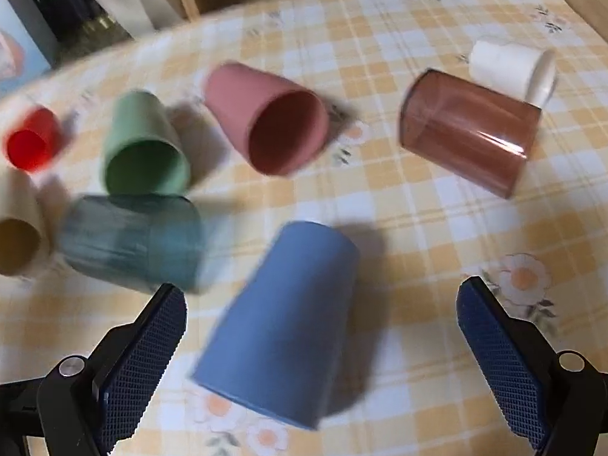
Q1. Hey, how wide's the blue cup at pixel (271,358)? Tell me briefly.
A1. My estimate is 5.9 centimetres.

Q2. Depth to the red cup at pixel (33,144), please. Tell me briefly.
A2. About 36.1 centimetres.

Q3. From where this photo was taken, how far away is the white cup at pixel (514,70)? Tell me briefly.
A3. The camera is 26.3 centimetres from the white cup at pixel (514,70).

